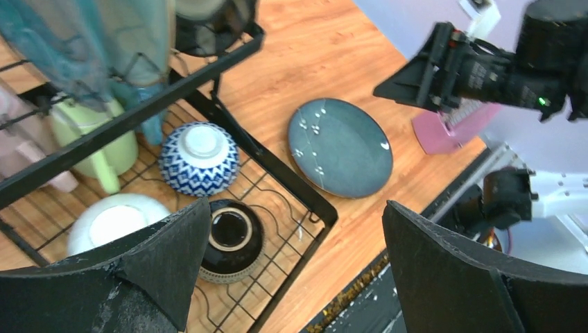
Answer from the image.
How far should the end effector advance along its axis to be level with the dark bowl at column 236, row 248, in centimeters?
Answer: 6.8 cm
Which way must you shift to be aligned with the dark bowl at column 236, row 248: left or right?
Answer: left
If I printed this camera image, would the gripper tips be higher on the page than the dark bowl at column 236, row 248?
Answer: yes
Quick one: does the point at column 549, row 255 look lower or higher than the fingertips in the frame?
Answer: lower
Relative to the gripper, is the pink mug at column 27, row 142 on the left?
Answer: yes
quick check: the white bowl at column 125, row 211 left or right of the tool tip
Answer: left
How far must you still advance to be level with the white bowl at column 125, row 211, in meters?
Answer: 0.085 m
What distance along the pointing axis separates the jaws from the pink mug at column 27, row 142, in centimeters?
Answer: 13.4 cm
